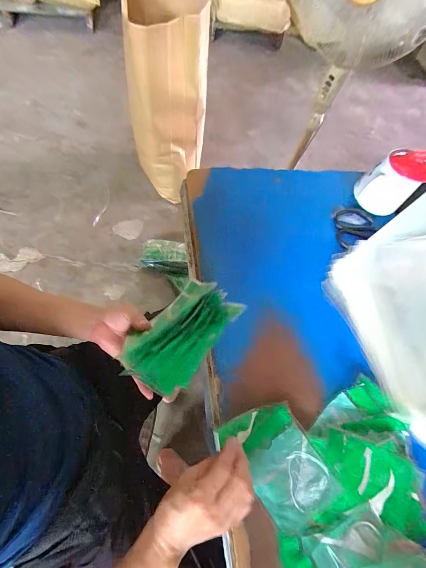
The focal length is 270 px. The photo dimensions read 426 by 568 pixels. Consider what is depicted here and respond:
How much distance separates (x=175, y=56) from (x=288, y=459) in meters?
1.186

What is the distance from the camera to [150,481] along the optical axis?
1.620 feet

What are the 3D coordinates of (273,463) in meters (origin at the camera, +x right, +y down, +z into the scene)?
(0.083, 0.252, 0.344)

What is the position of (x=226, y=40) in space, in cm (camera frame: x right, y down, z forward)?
(5.7, -137.5, 178.7)

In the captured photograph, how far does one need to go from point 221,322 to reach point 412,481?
362 mm

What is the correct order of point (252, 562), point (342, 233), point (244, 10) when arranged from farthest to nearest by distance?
point (244, 10) > point (342, 233) > point (252, 562)

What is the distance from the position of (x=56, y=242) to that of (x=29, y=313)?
0.999 metres

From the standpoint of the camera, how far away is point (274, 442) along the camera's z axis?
357mm

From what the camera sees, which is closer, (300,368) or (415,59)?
(300,368)

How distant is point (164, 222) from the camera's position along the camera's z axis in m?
1.402

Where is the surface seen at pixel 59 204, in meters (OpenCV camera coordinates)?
(-0.790, -0.385, 1.371)

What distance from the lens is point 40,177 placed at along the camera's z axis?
1.411 m

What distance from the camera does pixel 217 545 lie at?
0.461 meters

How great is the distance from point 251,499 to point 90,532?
26.7cm

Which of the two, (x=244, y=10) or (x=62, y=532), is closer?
(x=62, y=532)

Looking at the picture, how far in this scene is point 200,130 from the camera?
1.177 meters

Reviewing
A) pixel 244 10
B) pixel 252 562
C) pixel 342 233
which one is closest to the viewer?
pixel 252 562

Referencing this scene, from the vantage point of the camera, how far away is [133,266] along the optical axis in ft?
4.115

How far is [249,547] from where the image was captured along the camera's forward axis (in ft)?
0.989

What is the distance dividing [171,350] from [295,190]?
0.425 meters

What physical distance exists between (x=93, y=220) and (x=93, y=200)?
0.330ft

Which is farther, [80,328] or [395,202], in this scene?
[395,202]

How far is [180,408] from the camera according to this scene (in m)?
0.968
